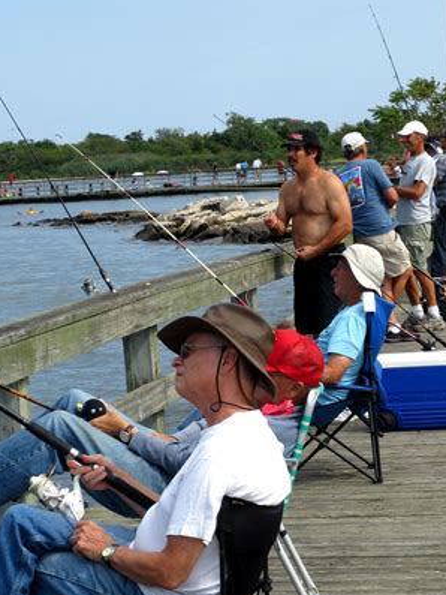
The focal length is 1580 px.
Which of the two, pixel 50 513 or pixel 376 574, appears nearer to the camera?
pixel 50 513

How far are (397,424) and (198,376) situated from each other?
461 cm

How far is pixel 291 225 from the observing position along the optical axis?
33.8ft

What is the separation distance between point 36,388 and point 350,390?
1150cm

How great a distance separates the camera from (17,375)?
229 inches

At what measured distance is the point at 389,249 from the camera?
1094 centimetres

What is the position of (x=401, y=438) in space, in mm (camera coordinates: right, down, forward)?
(921, 724, 8125)

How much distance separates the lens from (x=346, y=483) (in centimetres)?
713

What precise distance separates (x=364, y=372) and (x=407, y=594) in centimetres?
178

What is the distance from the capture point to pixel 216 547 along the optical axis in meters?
3.65

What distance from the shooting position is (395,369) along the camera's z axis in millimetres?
8152

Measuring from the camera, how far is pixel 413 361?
8.19 metres

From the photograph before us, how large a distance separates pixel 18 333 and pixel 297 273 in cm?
431

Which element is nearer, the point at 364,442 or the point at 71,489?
the point at 71,489

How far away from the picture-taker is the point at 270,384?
12.5ft

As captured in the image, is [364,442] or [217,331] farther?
[364,442]

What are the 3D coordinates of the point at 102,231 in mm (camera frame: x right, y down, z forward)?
(-6003, -3278, 78985)

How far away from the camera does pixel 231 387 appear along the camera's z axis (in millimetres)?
3770

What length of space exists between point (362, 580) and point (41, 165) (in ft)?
11.0

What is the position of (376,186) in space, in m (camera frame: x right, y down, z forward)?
(1.05, -0.76, 10.83)

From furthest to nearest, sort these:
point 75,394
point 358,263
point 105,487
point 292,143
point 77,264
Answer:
point 77,264, point 292,143, point 358,263, point 75,394, point 105,487

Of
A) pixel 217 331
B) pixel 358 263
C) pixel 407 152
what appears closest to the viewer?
pixel 217 331

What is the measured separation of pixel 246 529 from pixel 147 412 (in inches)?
150
